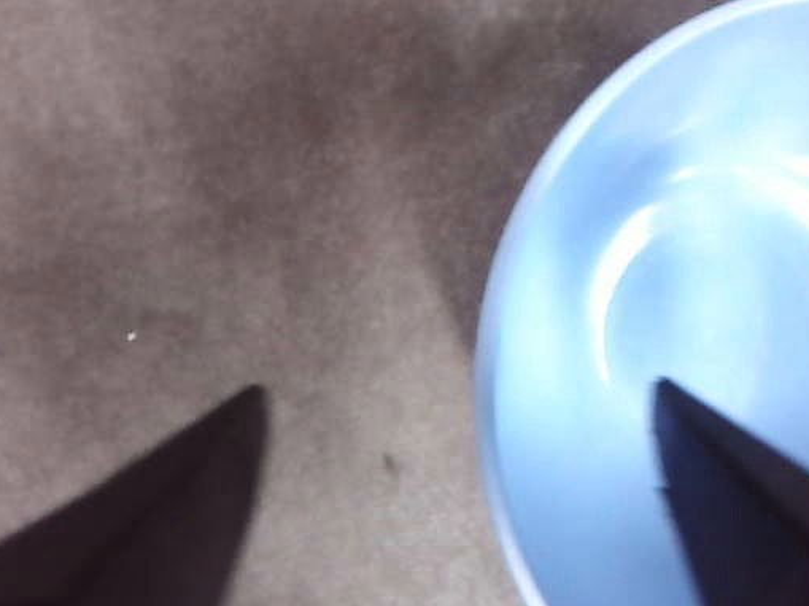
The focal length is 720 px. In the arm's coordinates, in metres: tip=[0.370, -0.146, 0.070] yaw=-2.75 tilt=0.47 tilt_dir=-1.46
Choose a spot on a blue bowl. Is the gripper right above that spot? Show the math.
Blue bowl: pixel (733, 228)
Where the gripper would land: (467, 402)
Offset right in the image ~ 0.068 m
Offset up in the image ~ 0.034 m
Image right, in the arm's axes = (cos(yaw), sin(yaw)) = (cos(-2.75), sin(-2.75)) = (-0.924, -0.382)
Image up, in the arm's axes = (-sin(yaw), cos(yaw)) = (0.382, -0.924)
Move = offset right * image right + offset up * image up = 0.068 * (-0.924, -0.382) + 0.034 * (0.382, -0.924) = (-0.050, -0.057) m
New position = tip + move = (0.370, -0.146) + (-0.050, -0.057) = (0.320, -0.203) m
Length of the move = sqrt((-0.050)**2 + (-0.057)**2) = 0.076 m
Lined up (within 0.02 m)? 0.076 >= 0.02, so no
